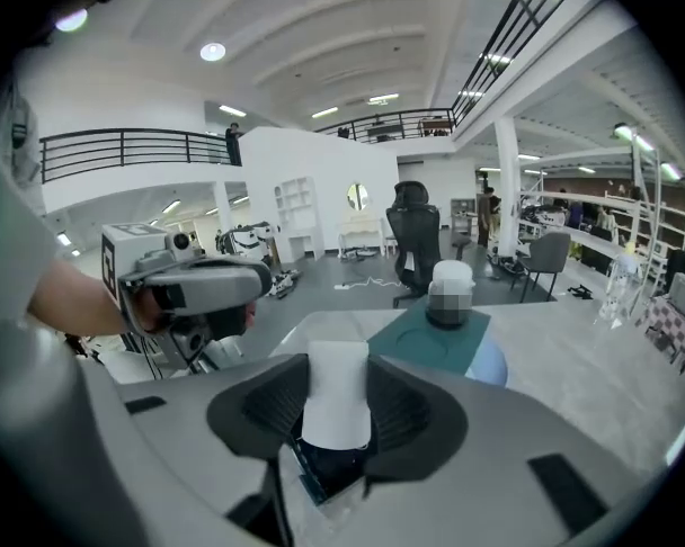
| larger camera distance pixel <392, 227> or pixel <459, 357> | pixel <392, 227> |
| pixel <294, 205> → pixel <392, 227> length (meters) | 3.43 |
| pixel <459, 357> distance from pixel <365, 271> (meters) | 2.77 |
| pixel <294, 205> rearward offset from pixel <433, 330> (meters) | 3.86 |
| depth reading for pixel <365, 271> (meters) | 2.96 |
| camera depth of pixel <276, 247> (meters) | 4.19 |
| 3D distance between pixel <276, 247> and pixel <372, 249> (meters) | 2.42 |
